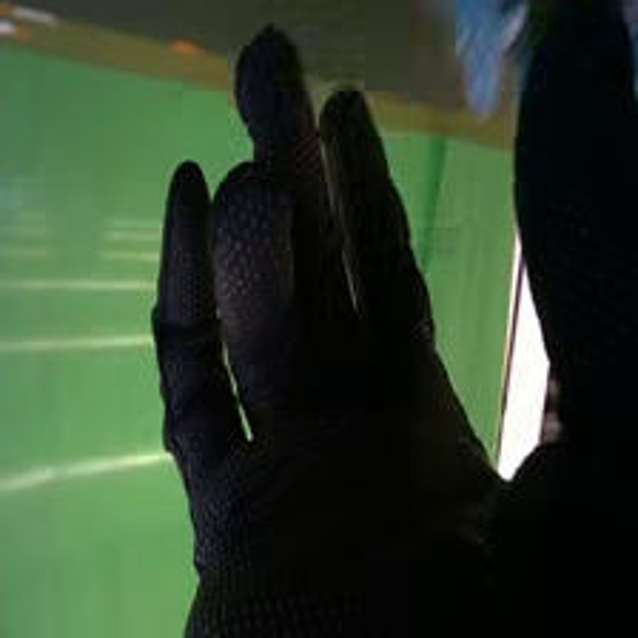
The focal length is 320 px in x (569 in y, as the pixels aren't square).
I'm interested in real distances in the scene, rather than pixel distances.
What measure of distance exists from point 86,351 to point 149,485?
223mm

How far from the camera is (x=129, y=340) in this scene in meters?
0.714

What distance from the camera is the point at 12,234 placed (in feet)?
2.066

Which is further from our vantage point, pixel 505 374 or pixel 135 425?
pixel 505 374

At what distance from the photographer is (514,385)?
1.208m

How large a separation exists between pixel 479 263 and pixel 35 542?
1.276 metres

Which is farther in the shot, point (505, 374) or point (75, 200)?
point (505, 374)

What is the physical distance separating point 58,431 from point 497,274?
1264 millimetres

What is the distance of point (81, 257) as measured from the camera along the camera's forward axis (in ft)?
2.189

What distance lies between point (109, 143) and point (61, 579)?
57.8 centimetres

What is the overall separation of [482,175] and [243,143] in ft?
2.398

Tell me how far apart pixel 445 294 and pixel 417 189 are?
223 millimetres

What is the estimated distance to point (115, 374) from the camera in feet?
2.347

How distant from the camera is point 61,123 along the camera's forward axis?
62.8 cm

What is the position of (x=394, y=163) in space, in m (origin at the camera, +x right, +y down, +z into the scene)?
(0.198, -0.236, 0.883)

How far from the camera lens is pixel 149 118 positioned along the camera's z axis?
2.203ft

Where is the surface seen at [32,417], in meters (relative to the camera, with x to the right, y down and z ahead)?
(-0.620, 0.122, 0.683)

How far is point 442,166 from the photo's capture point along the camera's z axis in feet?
3.103

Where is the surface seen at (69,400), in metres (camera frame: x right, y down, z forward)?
(-0.552, 0.103, 0.697)

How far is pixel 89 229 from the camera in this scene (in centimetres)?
66.5

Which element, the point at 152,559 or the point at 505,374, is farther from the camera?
the point at 505,374
